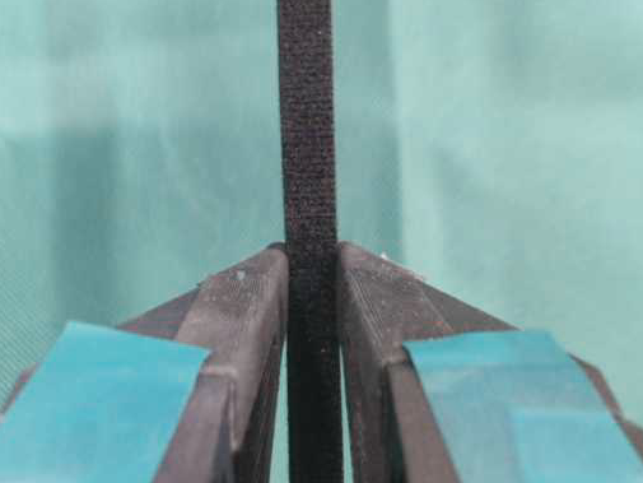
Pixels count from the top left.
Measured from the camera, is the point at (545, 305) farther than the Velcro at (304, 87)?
yes
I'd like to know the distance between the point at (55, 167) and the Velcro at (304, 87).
approx. 9.2 centimeters
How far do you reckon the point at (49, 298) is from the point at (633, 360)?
approx. 15.0 centimeters
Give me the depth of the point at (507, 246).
approx. 21.1 centimeters
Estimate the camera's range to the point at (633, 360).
approx. 21.2 centimeters
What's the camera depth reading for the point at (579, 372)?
approx. 8.0 centimeters
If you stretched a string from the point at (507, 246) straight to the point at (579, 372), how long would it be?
approx. 13.4 centimeters
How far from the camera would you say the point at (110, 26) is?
approx. 20.8 centimeters
